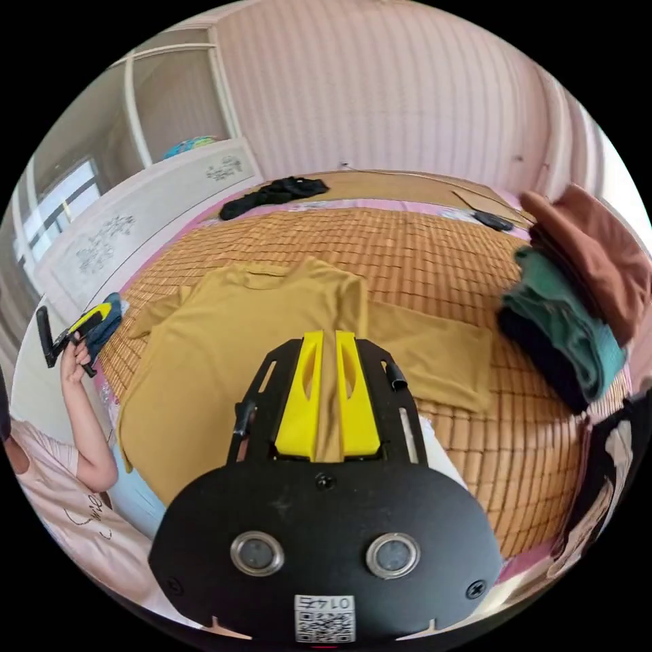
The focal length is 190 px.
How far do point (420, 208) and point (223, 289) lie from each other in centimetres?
72.7

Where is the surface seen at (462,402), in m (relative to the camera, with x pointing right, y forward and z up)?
(0.178, 0.204, -0.092)

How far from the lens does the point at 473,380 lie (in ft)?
0.709

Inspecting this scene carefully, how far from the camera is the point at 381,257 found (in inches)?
16.15

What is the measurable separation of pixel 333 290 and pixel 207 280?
14.87 inches

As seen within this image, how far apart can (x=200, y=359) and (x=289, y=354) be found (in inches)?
11.88

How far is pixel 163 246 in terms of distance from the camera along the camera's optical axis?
88.2cm

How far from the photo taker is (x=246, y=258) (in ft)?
1.678

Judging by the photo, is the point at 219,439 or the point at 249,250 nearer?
the point at 219,439

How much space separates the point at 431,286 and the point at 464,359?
0.161 m

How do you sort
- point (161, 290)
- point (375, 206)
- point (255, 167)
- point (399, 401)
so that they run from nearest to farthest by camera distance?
point (399, 401) < point (161, 290) < point (375, 206) < point (255, 167)

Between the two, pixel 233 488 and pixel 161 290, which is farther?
pixel 161 290

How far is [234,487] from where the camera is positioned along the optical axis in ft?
0.131

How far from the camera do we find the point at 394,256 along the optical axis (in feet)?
1.333

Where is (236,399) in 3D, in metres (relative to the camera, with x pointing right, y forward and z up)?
(-0.134, 0.254, -0.099)

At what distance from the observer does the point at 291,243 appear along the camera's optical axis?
51.8 cm

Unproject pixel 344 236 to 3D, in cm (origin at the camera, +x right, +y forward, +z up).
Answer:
(5.0, 49.7, 26.9)

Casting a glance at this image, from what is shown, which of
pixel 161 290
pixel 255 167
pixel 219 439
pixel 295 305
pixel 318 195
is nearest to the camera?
pixel 219 439

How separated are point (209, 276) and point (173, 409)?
38.2cm

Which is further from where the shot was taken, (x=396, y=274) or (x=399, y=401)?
(x=396, y=274)

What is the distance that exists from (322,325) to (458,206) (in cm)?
83.6

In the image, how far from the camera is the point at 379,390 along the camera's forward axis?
78 mm

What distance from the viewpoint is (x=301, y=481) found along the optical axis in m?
0.043
